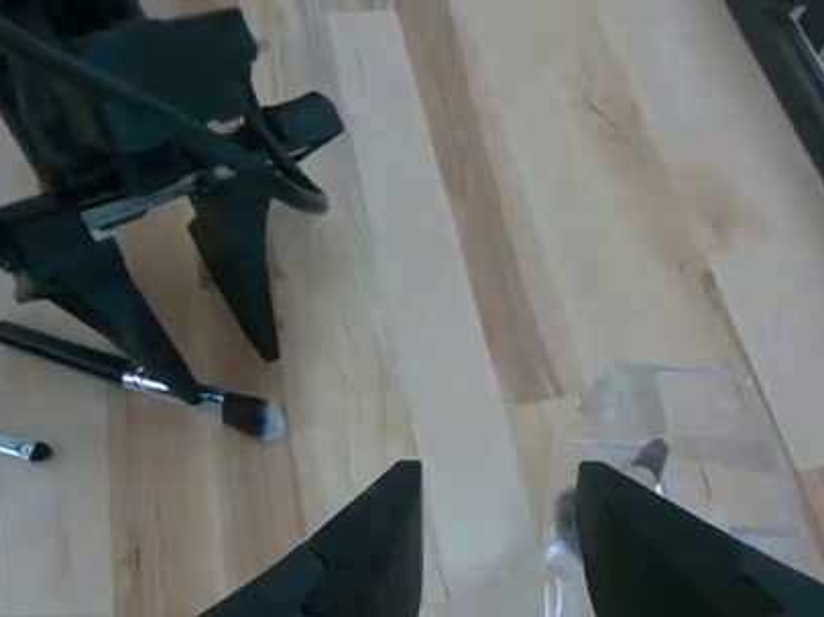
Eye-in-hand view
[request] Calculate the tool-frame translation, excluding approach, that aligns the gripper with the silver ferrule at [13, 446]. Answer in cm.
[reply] Left by 18.9 cm; down by 7.2 cm
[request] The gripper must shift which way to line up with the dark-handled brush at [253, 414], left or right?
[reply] Left
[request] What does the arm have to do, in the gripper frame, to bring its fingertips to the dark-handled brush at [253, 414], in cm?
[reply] Left by 9.2 cm; down by 6.5 cm; forward by 16.9 cm
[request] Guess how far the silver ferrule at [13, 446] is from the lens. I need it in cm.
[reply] 27.7 cm
